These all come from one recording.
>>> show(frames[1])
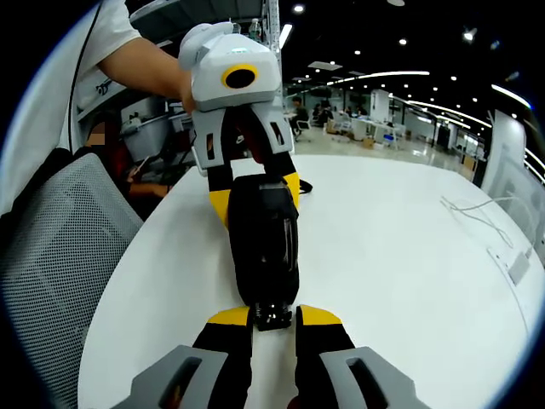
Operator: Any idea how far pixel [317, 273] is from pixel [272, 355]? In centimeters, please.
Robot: 8.1 centimeters
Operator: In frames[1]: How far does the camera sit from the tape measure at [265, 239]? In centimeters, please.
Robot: 11.2 centimeters
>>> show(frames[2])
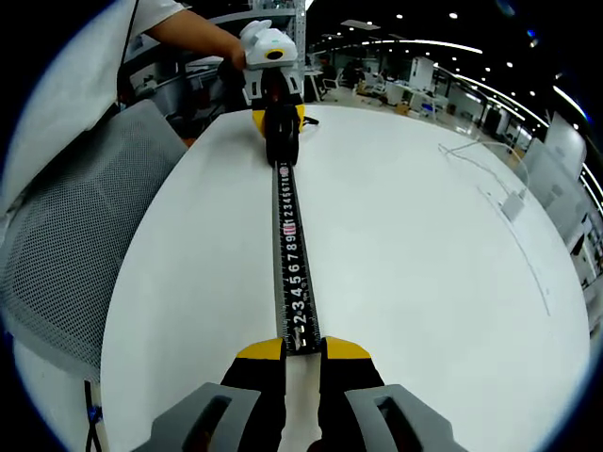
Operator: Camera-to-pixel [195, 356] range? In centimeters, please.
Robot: 11.1 centimeters
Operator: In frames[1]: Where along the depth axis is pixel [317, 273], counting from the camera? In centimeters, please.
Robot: 15.3 centimeters
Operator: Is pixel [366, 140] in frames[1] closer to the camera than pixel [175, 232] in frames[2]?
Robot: no
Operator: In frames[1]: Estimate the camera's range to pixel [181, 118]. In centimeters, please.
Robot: 97.6 centimeters
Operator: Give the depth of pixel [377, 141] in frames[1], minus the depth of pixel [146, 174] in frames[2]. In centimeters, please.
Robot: 319.9 centimeters
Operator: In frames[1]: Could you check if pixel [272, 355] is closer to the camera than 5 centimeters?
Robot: no
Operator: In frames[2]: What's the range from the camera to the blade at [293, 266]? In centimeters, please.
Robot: 15.7 centimeters
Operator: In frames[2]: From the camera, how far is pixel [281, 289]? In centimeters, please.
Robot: 14.6 centimeters
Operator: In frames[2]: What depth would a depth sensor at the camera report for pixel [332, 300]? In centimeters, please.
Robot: 14.6 centimeters
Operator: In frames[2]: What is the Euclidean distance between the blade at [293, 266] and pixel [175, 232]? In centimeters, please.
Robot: 13.1 centimeters
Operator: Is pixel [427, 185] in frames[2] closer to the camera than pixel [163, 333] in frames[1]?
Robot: no
